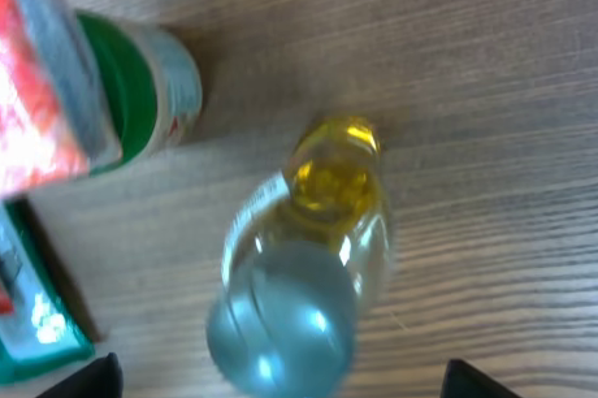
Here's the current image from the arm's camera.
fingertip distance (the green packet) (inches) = 11.8
